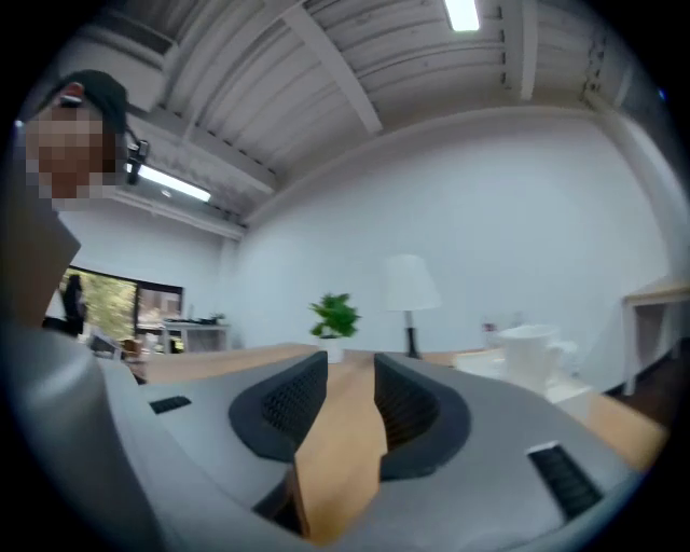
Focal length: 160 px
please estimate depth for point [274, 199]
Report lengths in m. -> 2.327 m, roughly.
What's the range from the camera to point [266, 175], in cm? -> That's 213.1 cm.
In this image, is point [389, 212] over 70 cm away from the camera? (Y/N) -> Y
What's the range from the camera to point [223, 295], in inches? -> Close to 106.3 in.
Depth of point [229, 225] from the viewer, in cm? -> Looks like 268.6 cm.
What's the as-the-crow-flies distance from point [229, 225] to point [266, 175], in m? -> ~1.315 m
